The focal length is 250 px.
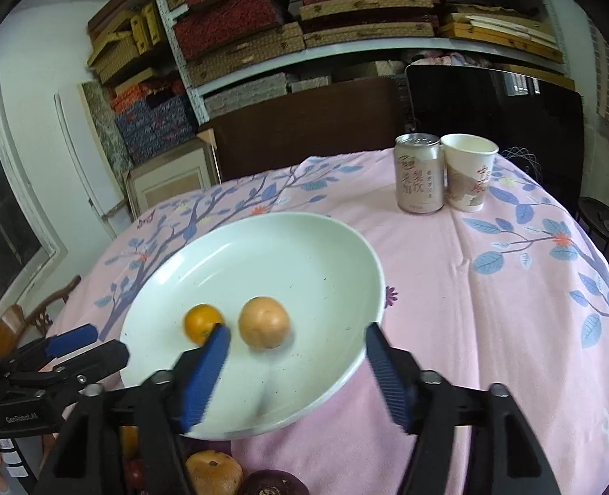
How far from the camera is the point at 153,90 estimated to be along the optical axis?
3.564 feet

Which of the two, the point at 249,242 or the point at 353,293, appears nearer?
the point at 353,293

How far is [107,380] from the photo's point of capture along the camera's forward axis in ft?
0.627

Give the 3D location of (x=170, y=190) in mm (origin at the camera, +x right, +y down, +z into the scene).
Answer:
(-688, -300, 1158)

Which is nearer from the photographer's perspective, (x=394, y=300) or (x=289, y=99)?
(x=394, y=300)

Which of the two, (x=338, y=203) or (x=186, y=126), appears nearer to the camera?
(x=338, y=203)

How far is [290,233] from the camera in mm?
292

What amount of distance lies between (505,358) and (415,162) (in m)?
0.219

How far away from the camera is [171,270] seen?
0.278 meters

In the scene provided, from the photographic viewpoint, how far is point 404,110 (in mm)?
867

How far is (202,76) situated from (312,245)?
1095mm

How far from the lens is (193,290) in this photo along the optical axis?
270 mm

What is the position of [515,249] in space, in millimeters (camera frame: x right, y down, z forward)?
(218, -2, 196)

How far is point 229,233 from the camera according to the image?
31.1cm

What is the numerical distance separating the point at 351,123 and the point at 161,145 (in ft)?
3.366

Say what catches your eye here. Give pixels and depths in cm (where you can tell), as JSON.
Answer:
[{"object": "paper cup", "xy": [470, 171], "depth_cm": 23.5}, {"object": "drink can", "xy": [418, 172], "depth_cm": 26.2}, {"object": "white plate", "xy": [317, 245], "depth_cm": 26.7}, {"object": "pale yellow fruit", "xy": [263, 322], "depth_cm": 16.9}, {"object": "orange fruit", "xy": [202, 323]}]

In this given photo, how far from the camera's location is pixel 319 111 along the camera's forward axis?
93.7 cm

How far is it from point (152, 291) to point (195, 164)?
3.290 feet
